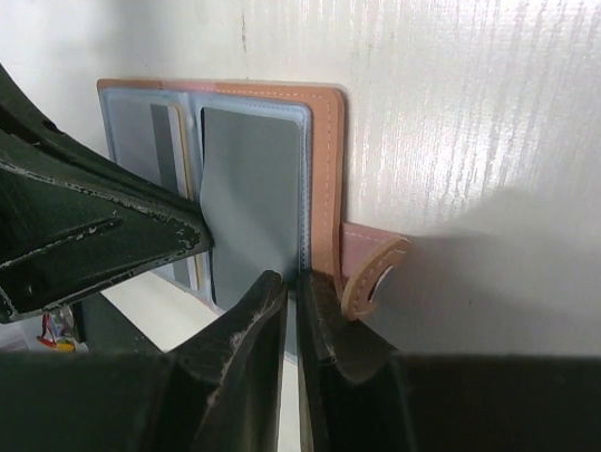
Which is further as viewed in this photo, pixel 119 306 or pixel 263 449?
pixel 119 306

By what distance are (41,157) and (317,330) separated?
131 mm

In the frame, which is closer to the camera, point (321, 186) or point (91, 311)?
point (321, 186)

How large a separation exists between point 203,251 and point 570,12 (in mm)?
147

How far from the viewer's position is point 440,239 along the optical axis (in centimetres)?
11.4

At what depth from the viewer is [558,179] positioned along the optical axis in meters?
0.09

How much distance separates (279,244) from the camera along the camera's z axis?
0.504ft

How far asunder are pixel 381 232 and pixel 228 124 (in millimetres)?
71

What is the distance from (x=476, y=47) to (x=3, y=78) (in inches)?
7.24

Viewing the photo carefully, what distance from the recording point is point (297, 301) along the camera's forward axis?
0.472 ft

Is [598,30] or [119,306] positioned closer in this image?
[598,30]

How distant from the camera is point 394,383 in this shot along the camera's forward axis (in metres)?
0.03

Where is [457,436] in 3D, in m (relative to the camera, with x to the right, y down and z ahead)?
(0.011, 0.014, 0.030)

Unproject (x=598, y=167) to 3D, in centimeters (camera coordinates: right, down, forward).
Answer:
(5.8, -1.1, 8.5)

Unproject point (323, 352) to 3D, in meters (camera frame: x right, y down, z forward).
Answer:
(0.004, 0.022, 0.078)

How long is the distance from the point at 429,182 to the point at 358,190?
2.3cm

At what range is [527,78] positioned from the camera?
0.09 m

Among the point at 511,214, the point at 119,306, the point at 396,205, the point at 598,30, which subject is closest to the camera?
the point at 598,30

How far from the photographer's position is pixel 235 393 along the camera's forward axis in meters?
0.05

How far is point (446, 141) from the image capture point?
0.11 metres

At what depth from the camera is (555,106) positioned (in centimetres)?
8.7

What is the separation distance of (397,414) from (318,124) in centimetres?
10.8

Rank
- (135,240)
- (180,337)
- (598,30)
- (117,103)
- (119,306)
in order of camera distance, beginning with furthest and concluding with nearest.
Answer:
(119,306)
(180,337)
(117,103)
(135,240)
(598,30)
